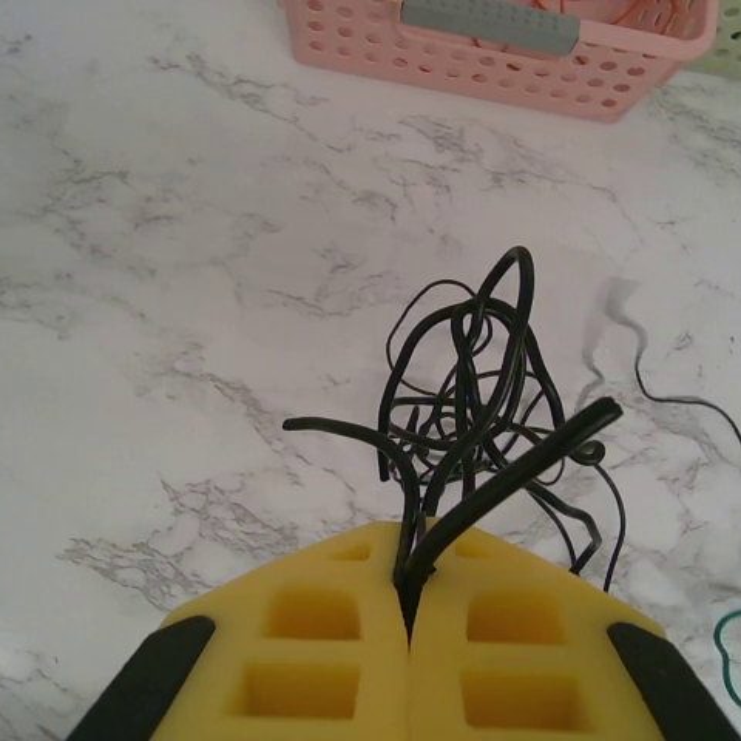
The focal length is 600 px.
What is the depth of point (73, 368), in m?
0.298
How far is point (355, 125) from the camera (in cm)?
33.6
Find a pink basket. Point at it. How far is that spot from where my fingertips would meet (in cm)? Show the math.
Where the fingertips would meet: at (411, 557), depth ≈ 9.5 cm
Pink basket: at (632, 45), depth ≈ 27.0 cm
Forward = object depth − fingertip depth = 27.0 − 9.5 = 17.5 cm
Right of the fingertips ≈ 10.2 cm
Down from the fingertips ≈ -17.6 cm
Straight-line distance = √(forward² + right² + down²) = √(17.5² + 10.2² + (-17.6)²) = 26.8 cm
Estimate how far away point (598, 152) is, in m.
0.352
